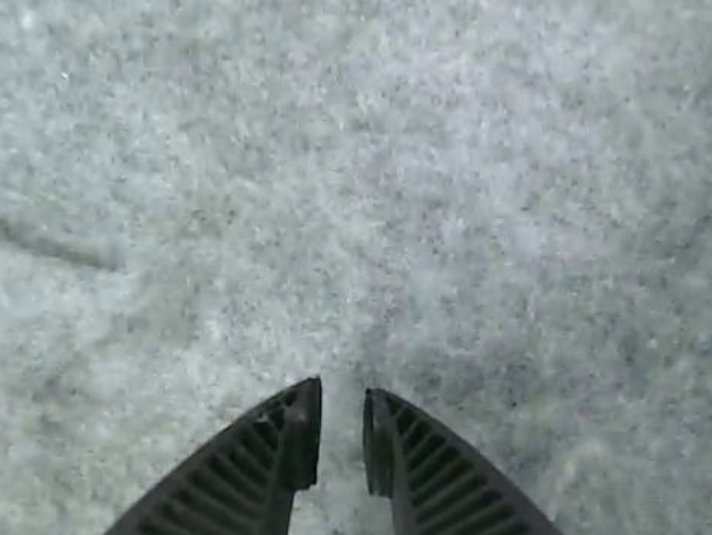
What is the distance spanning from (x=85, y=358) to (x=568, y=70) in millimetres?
118

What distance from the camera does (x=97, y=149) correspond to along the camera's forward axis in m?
0.153

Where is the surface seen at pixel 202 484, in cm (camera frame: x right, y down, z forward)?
(-2.2, 3.2, 10.0)

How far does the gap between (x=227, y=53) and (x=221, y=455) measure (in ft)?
0.297

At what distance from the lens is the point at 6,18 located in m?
0.158

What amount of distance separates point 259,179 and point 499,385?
2.64 inches

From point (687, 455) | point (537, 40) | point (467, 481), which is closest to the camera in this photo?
point (467, 481)

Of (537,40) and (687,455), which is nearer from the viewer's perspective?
(687,455)

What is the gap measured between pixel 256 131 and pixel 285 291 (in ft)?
0.117

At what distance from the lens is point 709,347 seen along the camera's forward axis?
13.4cm

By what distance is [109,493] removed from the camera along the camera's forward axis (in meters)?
0.139

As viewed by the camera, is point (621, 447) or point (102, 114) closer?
point (621, 447)

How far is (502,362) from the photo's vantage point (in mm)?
135

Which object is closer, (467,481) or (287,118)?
(467,481)

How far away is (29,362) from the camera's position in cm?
14.1

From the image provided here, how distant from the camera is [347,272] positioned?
0.146m

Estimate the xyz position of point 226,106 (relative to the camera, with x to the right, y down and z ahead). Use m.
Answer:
(-0.028, -0.035, 0.153)

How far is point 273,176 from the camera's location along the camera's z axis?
0.492 feet

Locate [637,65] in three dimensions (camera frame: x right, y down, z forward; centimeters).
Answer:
(6.1, -4.4, 14.8)

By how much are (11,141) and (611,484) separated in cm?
14.5

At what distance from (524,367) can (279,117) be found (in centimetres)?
7.5

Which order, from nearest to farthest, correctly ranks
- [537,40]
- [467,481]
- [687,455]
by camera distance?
[467,481] → [687,455] → [537,40]

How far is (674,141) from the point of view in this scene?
145 millimetres
